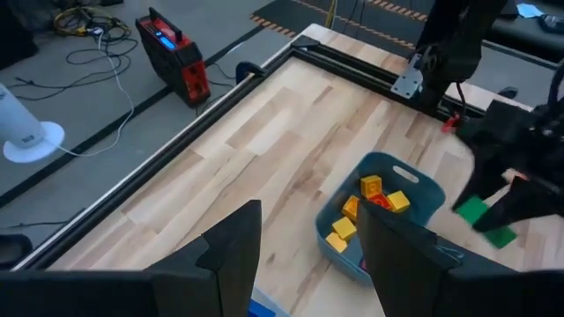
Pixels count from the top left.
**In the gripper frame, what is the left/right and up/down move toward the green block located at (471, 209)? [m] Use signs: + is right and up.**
(0.206, -0.109)

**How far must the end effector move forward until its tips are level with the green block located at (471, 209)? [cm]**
19.4

